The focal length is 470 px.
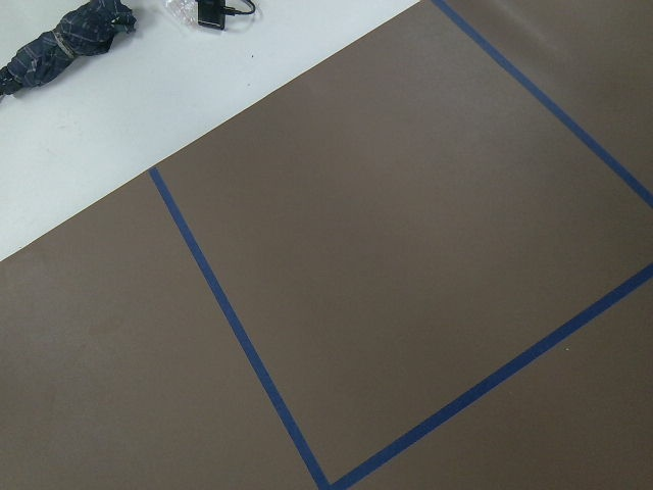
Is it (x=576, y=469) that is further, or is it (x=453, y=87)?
(x=453, y=87)

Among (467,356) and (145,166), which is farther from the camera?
(145,166)

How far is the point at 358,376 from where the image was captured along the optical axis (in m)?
0.439

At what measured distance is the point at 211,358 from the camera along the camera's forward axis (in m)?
0.467

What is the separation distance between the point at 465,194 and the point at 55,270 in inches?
17.99

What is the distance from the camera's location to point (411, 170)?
0.505 meters

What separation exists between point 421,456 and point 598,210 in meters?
0.285

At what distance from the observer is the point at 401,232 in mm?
483

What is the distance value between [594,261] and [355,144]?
26.7 centimetres

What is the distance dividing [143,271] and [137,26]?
50.0 cm

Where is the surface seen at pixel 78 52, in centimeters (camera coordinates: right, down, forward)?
(-40.3, -31.6, 76.6)

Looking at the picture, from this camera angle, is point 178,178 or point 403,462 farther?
point 178,178

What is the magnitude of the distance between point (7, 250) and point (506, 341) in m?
0.670

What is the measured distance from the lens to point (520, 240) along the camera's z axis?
0.460 metres

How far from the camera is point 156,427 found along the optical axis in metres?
0.452

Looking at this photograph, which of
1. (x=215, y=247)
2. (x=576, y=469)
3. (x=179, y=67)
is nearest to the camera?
(x=576, y=469)

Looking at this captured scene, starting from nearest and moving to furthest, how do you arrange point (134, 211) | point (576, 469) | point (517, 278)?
point (576, 469)
point (517, 278)
point (134, 211)

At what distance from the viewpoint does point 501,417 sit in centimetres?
40.7

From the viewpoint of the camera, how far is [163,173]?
0.556 metres

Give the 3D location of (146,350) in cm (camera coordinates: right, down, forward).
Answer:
(-18.3, 10.4, 48.2)

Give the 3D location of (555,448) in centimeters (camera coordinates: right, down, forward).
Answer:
(18.9, 16.6, 39.2)

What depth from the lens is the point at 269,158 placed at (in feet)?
1.771

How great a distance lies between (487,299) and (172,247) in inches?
13.02
